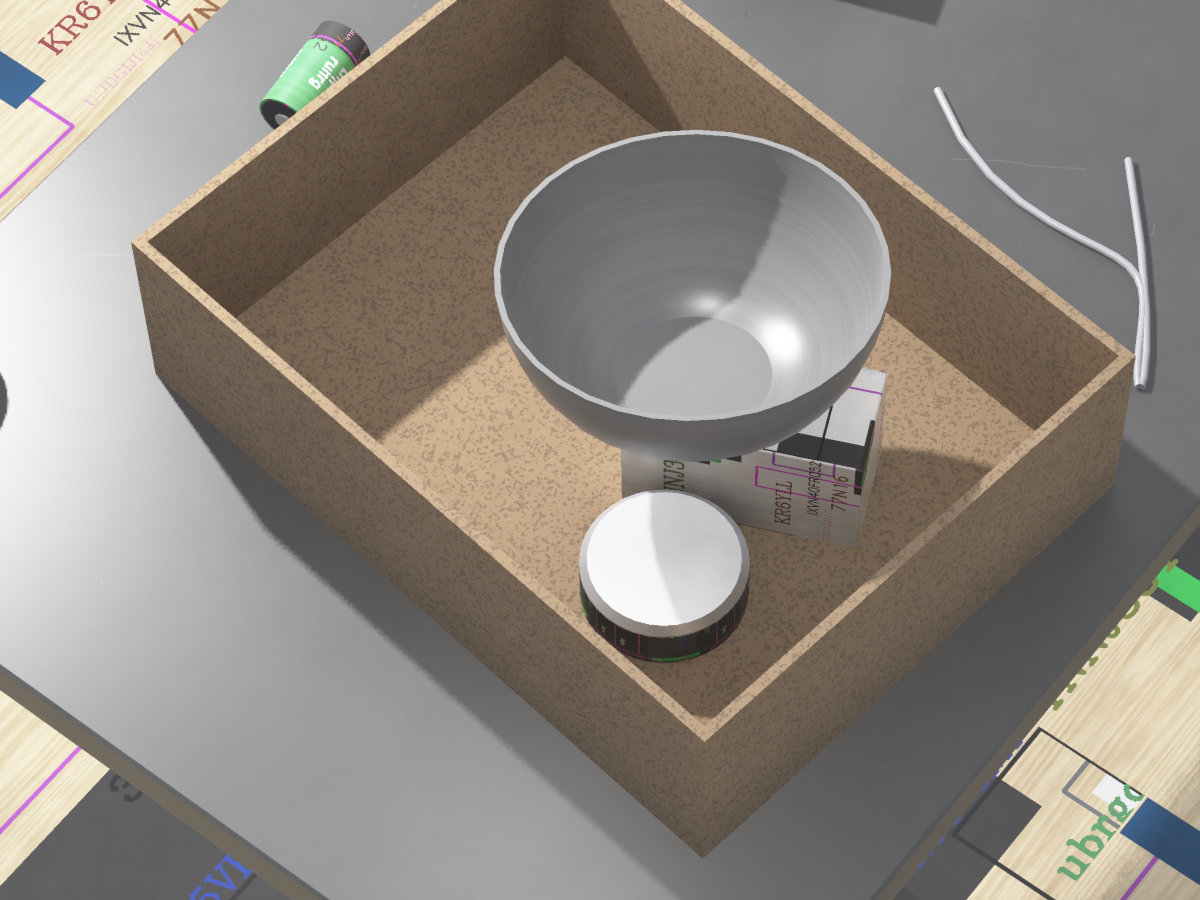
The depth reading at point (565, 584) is 2.15 meters.
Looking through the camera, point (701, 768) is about 1.99 meters away.
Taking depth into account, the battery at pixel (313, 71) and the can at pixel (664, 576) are 0.37 meters apart.
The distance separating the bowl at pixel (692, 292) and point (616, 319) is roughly 0.04 meters.
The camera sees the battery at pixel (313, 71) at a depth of 2.28 meters.
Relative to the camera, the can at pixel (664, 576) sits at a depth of 2.11 meters.
